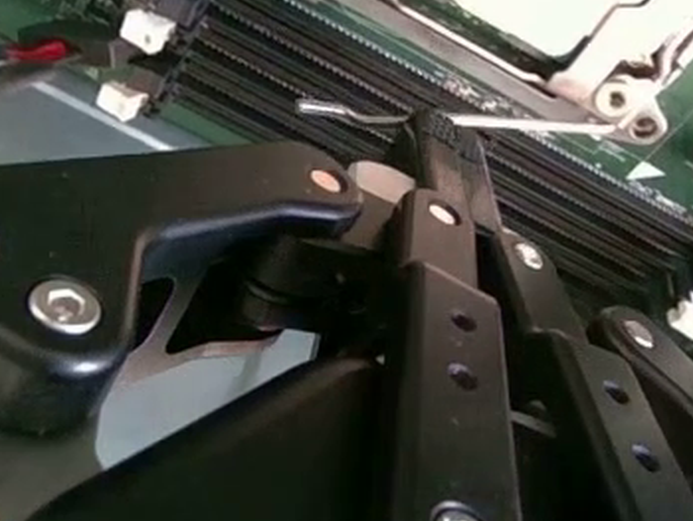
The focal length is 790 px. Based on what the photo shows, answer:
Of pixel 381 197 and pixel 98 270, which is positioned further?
pixel 381 197

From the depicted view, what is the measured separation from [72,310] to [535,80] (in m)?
0.12

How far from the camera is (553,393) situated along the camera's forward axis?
97mm

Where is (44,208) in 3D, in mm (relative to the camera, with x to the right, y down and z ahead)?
(-32, -6, 85)

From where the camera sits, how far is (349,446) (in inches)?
3.12

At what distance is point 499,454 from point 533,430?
0.02 meters

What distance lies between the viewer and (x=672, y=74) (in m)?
0.16

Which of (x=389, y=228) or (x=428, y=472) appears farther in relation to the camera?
(x=389, y=228)

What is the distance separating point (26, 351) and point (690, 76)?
5.76 inches

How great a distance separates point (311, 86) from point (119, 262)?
106mm

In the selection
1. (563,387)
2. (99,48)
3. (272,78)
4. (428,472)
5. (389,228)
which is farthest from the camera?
(272,78)

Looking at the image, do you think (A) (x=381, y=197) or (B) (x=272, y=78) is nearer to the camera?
(A) (x=381, y=197)

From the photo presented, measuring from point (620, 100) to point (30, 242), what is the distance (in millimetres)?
129

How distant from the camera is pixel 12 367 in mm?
69

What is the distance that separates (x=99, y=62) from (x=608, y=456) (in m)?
0.13

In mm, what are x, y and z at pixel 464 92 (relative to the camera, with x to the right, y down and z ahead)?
(27, -38, 176)

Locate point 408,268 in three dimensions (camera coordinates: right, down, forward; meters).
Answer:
(0.008, 0.001, 0.103)

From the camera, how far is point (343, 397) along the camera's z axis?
85 mm

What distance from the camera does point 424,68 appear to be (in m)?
0.17

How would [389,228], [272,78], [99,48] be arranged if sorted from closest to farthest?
1. [389,228]
2. [99,48]
3. [272,78]

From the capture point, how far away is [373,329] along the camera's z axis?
103 millimetres

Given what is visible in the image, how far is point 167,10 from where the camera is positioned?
154mm

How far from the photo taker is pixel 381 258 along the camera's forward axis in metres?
0.12
